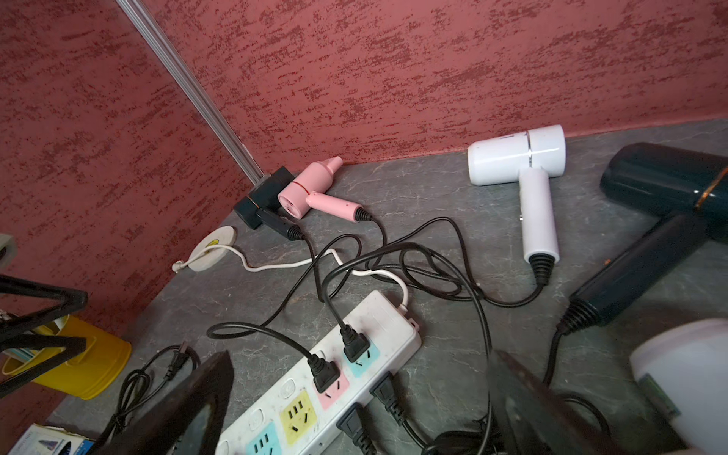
Is the black plug near 324,370 on the left or right of the gripper as seen in the photo? Answer: left
Vertically, in the tool's frame, how far is it from the tool tip's line to the black plug near 324,370? No need to be exact. Answer: down 16cm
Is 10cm more than the distance from the fingertips to the power strip near 286,424? True or false? Answer: false
If the end effector travels 20cm straight along where it's pointed, does it stop short of the black plug near 324,370? True or false? Answer: false
